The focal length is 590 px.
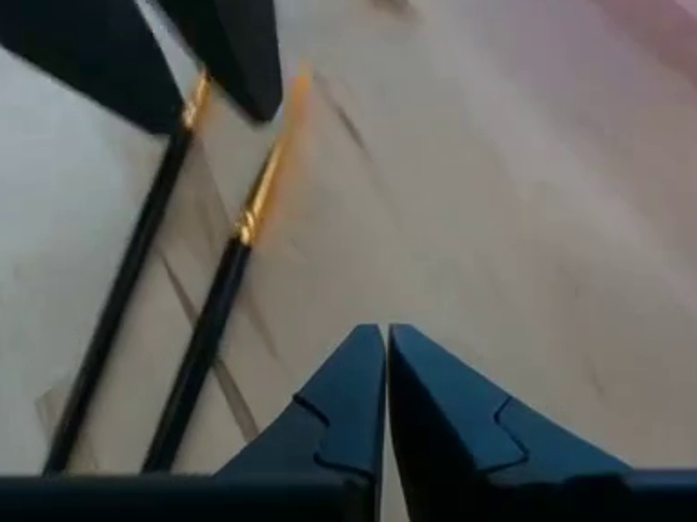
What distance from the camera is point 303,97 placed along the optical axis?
0.148 meters

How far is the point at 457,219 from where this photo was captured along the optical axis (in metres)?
0.128

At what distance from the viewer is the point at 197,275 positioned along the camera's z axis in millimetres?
140

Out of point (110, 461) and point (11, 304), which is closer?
point (110, 461)

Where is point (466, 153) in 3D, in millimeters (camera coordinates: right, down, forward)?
(26, -24, 132)

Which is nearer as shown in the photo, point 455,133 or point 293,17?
point 455,133

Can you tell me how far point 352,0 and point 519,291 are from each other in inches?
3.48

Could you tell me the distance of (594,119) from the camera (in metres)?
0.127

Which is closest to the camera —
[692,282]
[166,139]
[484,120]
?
[692,282]

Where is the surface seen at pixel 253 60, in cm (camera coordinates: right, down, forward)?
(-1.7, -3.6, 10.6)

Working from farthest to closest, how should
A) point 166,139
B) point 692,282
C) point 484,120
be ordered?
point 166,139 > point 484,120 > point 692,282

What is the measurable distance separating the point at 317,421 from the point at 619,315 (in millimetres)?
71

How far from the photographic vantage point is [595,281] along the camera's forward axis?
0.117 metres

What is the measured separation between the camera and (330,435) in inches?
2.60

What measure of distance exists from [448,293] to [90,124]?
111 mm

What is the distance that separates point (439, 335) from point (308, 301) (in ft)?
0.097

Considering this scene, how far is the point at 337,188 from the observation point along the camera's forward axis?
0.138m

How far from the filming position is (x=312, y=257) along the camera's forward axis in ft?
0.439

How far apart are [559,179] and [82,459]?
0.122 meters

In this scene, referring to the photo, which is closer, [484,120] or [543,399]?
[543,399]

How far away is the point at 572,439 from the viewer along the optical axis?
67 millimetres

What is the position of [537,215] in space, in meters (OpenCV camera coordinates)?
(0.039, -0.010, 0.124)

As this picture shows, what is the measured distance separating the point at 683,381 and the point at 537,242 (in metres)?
0.036
